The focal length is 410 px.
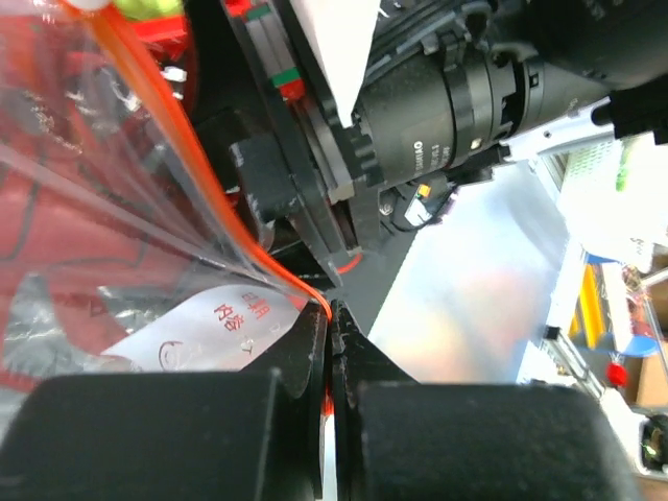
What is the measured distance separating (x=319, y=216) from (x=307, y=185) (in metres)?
0.01

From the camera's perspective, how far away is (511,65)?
0.13m

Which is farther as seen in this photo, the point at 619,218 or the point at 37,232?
the point at 619,218

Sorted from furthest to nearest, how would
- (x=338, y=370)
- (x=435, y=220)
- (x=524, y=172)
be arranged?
(x=524, y=172) → (x=435, y=220) → (x=338, y=370)

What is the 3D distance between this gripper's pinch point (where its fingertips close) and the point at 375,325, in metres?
0.35

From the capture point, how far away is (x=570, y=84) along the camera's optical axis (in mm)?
129

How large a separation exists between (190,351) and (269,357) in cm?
8.0

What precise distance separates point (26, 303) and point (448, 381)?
532 mm

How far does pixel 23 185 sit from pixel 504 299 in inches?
26.72

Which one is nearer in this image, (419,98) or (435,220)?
(419,98)

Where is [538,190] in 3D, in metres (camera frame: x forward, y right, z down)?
(0.776, 0.389, -0.123)

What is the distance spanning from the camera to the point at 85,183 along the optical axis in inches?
5.70

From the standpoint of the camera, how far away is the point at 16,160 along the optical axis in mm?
138

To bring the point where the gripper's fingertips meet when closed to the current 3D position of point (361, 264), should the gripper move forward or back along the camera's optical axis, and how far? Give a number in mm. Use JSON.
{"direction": "forward", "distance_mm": 335}

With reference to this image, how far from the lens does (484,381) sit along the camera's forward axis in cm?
63.6

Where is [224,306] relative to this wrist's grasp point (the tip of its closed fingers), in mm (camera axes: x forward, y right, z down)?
(4, -40, 0)

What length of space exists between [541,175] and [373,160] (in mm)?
788

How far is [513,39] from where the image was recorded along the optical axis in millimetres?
121

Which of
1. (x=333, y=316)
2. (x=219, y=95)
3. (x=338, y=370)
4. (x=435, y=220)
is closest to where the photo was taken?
(x=338, y=370)

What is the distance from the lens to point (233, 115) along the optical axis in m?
0.16

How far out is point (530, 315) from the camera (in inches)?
29.09

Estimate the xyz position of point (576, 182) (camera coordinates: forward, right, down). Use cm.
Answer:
(80.6, 48.2, -14.4)

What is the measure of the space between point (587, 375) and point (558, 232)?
298 mm

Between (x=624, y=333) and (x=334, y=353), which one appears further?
(x=624, y=333)

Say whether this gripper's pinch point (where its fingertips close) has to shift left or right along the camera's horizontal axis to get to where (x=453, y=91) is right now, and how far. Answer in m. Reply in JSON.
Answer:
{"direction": "right", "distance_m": 0.039}

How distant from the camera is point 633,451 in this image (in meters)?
0.83

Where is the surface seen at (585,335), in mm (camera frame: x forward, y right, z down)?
(2499, 1547, 504)
